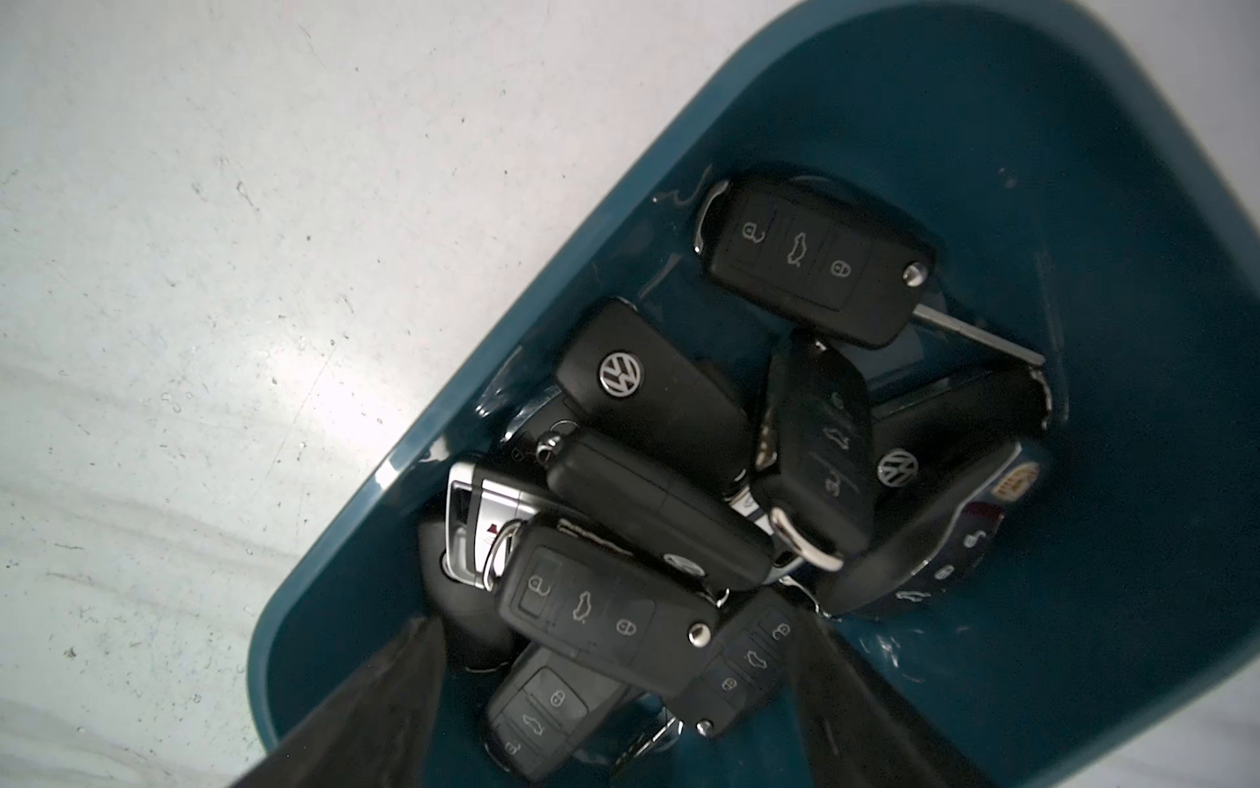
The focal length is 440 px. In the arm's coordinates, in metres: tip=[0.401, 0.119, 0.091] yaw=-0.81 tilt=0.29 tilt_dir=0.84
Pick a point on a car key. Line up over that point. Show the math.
Car key: at (608, 609)
Going straight down, the gripper lands at: (617, 576)
Offset right in the picture ≈ -0.003 m
Offset up in the picture ≈ -0.009 m
Picture right, in the arm's axes = (cos(yaw), sin(yaw)) = (cos(-0.81), sin(-0.81)) = (0.689, -0.724)
Picture up, in the arm's axes = (-sin(yaw), cos(yaw)) = (0.724, 0.689)
Move = offset right * picture right + offset up * picture up = -0.003 * (0.689, -0.724) + (-0.009) * (0.724, 0.689) = (-0.009, -0.004) m
New position = tip + move = (0.401, 0.119) + (-0.009, -0.004) = (0.392, 0.115) m
Length of the move = sqrt((-0.009)^2 + (-0.004)^2) = 0.010 m
Lined up before moving (within 0.02 m)? 0.010 < 0.02, so yes
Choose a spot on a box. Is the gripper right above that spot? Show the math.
Box: at (1091, 205)
Going straight down, the gripper lands at: (617, 576)
Offset right in the picture ≈ 0.099 m
Offset up in the picture ≈ 0.088 m
Picture right, in the arm's axes = (cos(yaw), sin(yaw)) = (cos(-0.81), sin(-0.81)) = (0.689, -0.724)
Picture up, in the arm's axes = (-sin(yaw), cos(yaw)) = (0.724, 0.689)
Move = offset right * picture right + offset up * picture up = 0.099 * (0.689, -0.724) + 0.088 * (0.724, 0.689) = (0.132, -0.011) m
New position = tip + move = (0.401, 0.119) + (0.132, -0.011) = (0.533, 0.108) m
Length of the move = sqrt(0.132^2 + (-0.011)^2) = 0.132 m
Lined up (within 0.02 m)? 0.132 >= 0.02, so no
